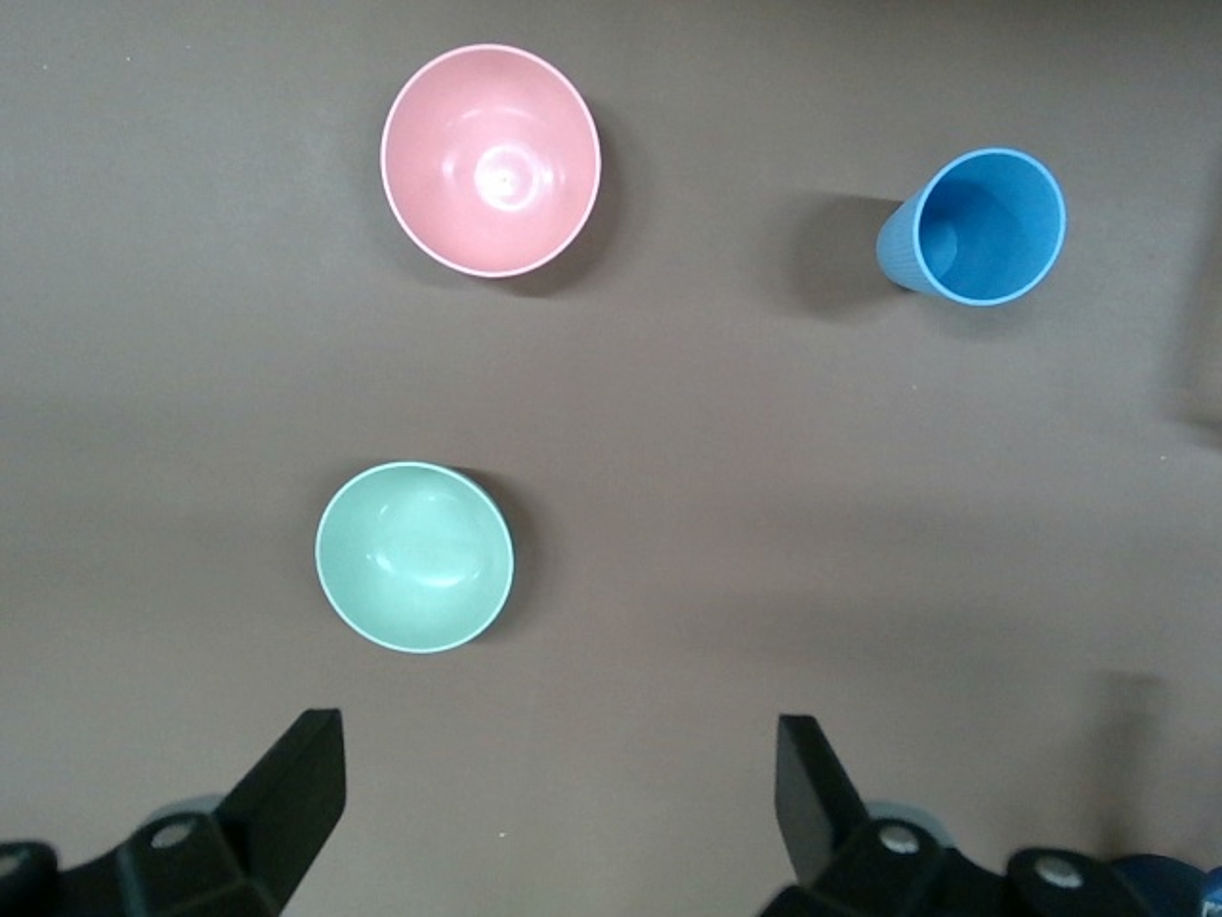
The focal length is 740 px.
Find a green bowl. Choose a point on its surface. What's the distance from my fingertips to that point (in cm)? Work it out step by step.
Where the fingertips would meet: pixel (567, 730), depth ≈ 16.4 cm
Green bowl: pixel (413, 549), depth ≈ 54.8 cm
Forward = object depth − fingertip depth = 54.8 − 16.4 = 38.4 cm
Right of the fingertips ≈ -13.9 cm
Down from the fingertips ≈ 0.5 cm
Total distance = √(forward² + right² + down²) = √(38.4² + (-13.9)² + 0.5²) = 40.8 cm
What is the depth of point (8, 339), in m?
0.530
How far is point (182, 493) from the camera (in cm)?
54.9
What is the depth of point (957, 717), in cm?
56.5
